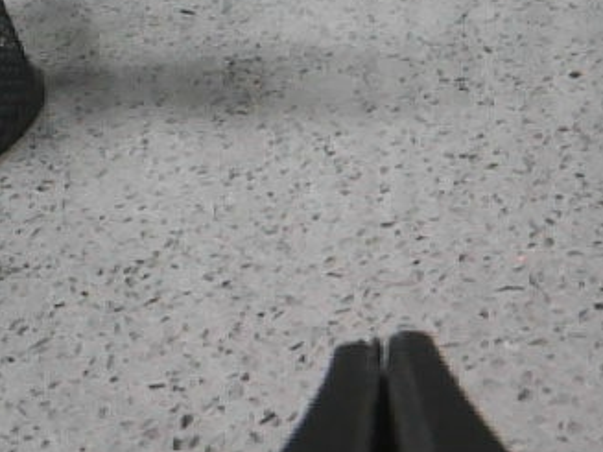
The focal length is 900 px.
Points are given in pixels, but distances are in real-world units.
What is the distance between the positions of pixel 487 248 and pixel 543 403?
0.04 meters

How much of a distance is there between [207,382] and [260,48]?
123mm

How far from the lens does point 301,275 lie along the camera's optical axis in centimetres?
19.2

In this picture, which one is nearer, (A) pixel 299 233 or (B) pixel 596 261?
(B) pixel 596 261

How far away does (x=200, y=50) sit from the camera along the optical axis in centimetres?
27.2

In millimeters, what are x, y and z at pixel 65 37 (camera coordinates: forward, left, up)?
(291, 74, 60)

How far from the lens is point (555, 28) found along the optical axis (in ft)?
0.82

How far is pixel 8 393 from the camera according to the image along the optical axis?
0.18 m

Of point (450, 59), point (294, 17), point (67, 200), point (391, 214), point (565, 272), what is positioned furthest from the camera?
point (294, 17)

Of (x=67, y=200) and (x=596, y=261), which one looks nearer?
(x=596, y=261)

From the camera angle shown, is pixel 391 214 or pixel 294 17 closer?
pixel 391 214

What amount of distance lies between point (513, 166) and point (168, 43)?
0.12 metres

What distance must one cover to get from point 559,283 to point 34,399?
10.3 centimetres

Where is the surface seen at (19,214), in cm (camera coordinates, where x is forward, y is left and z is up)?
(22.5, 6.7, 0.3)

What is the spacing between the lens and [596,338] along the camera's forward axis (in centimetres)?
16.6

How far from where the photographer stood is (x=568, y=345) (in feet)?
0.55

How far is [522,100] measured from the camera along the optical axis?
0.743 ft

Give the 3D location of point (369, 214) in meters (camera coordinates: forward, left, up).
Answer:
(0.203, -0.015, 0.002)

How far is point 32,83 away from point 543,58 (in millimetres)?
141

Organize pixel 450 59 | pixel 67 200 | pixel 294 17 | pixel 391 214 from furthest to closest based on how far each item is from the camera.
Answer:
1. pixel 294 17
2. pixel 450 59
3. pixel 67 200
4. pixel 391 214

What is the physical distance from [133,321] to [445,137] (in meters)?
0.09

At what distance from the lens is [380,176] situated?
0.21 m

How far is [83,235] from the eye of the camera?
0.21 metres
